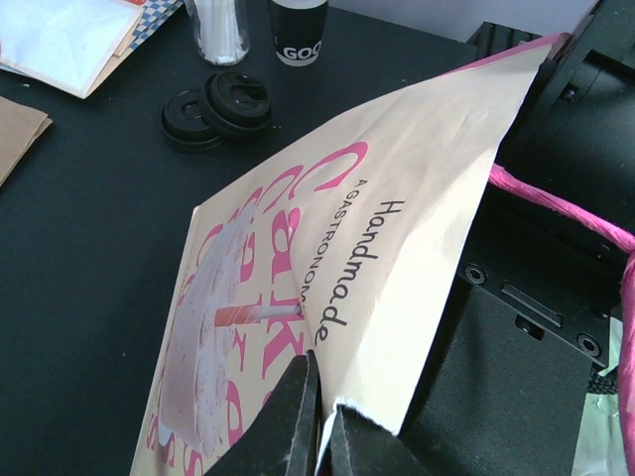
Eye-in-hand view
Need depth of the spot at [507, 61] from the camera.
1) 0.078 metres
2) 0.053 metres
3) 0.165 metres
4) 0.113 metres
4
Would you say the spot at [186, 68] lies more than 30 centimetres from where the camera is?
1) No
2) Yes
2
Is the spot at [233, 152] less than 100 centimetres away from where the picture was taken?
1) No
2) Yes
2
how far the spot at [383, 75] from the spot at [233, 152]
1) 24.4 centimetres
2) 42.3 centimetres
1
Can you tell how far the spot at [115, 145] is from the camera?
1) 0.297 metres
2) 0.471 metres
2
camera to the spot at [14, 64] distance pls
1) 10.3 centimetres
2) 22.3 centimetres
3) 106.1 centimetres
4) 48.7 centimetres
4
